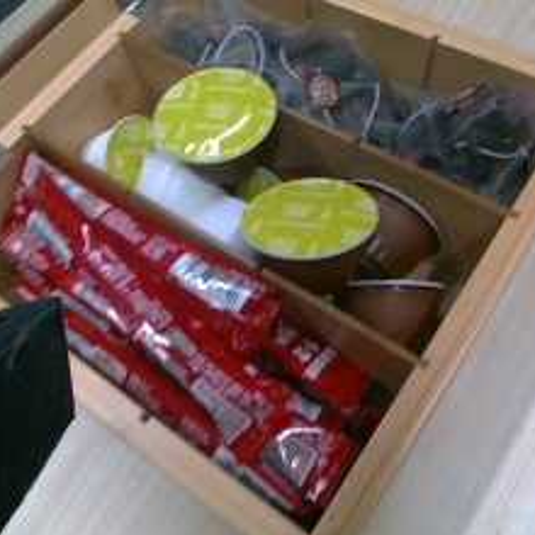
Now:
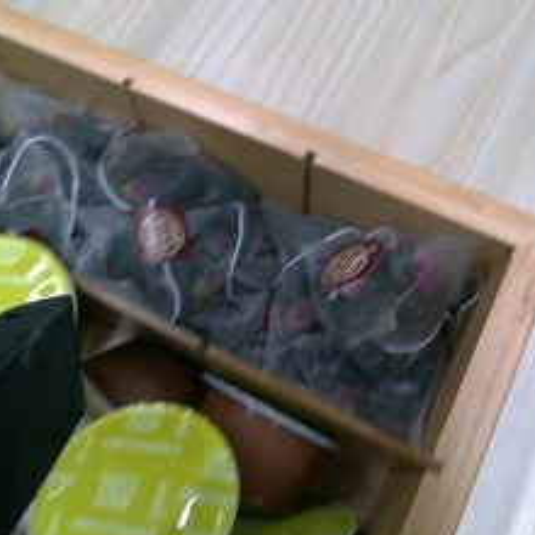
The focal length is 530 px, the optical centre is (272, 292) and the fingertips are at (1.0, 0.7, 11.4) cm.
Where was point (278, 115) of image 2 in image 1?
[415, 14]
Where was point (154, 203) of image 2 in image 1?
[320, 70]
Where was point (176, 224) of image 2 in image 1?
[333, 87]
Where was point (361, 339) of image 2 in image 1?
[465, 143]
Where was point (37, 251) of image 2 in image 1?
[251, 76]
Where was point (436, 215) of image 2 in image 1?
[524, 74]
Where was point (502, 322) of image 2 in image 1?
out of view
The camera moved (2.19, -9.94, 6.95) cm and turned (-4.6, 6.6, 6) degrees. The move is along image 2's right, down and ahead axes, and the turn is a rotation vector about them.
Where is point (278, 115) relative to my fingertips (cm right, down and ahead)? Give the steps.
Match in image 1: (415, 14)
Lens distortion: small
Corrected for the turn = (415, 14) rotated by (4.6, -6.6, -6) degrees = (324, -47)
Disparity in y = -47 - 115 = -162 px
Pixels from centre = -47 - 292 = -339 px
Depth = (focal length * move down - pixels from centre * move ahead) / disparity = (530 * (-9.94) - (-339) * 6.95) / (-162) = (-5268.2 - (-2356.05)) / (-162) = -2912.15 / (-162) = 18.0 cm
Right of the camera = (x - centre x) * depth / focal length = (278 - 272) * 18.0 / 530 = 0.2 cm
Down from the camera = (y - centre y) * depth / focal length = (115 - 292) * 18.0 / 530 = -6.0 cm
From the fingertips = (right, down, depth) - fingertips = (0.2, -6.0, 18.0) - (1.0, 0.7, 11.4) = (-0.8, -6.7, 6.6) cm
Between the fingers? no
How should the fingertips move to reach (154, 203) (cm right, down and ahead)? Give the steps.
Match in image 1: (320, 70)
Lens distortion: small
Corrected for the turn = (320, 70) rotated by (4.6, -6.6, -6) degrees = (233, 18)
Disparity in y = 18 - 203 = -185 px
Pixels from centre = 18 - 292 = -274 px
Depth = (focal length * move down - pixels from centre * move ahead) / disparity = (530 * (-9.94) - (-274) * 6.95) / (-185) = (-5268.2 - (-1904.3)) / (-185) = -3363.9 / (-185) = 18.2 cm
Right of the camera = (x - centre x) * depth / focal length = (154 - 272) * 18.2 / 530 = -4.1 cm
Down from the camera = (y - centre y) * depth / focal length = (203 - 292) * 18.2 / 530 = -3.1 cm
From the fingertips = (right, down, depth) - fingertips = (-4.1, -3.1, 18.2) - (1.0, 0.7, 11.4) = (-5.1, -3.8, 6.8) cm
Between the fingers? no
